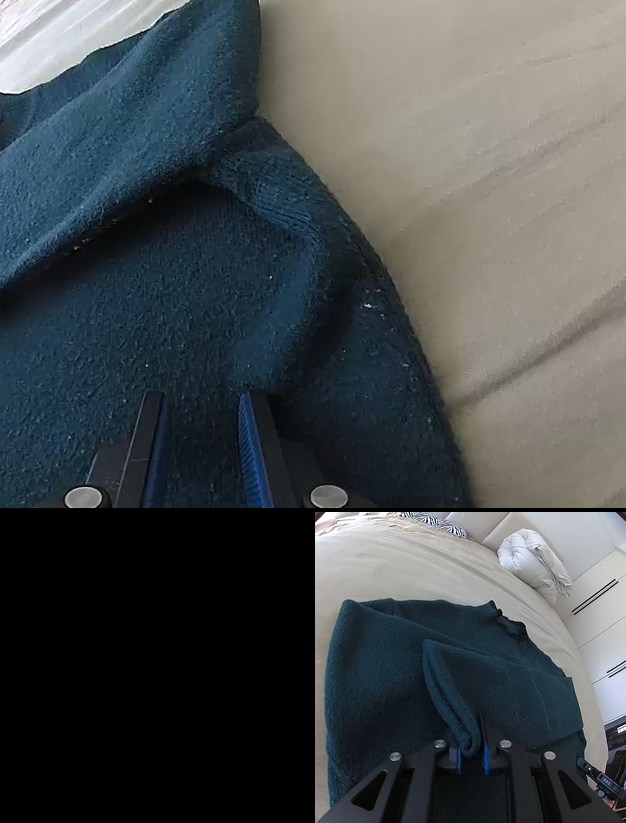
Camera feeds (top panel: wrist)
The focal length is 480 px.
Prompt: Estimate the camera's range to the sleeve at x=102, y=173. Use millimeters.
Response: 205 mm

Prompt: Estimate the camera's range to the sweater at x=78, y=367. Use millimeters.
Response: 163 mm

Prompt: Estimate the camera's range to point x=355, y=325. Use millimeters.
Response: 135 mm

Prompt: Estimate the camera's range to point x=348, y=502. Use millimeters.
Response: 75 mm

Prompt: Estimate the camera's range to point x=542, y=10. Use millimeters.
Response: 190 mm

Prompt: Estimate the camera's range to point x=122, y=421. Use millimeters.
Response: 145 mm

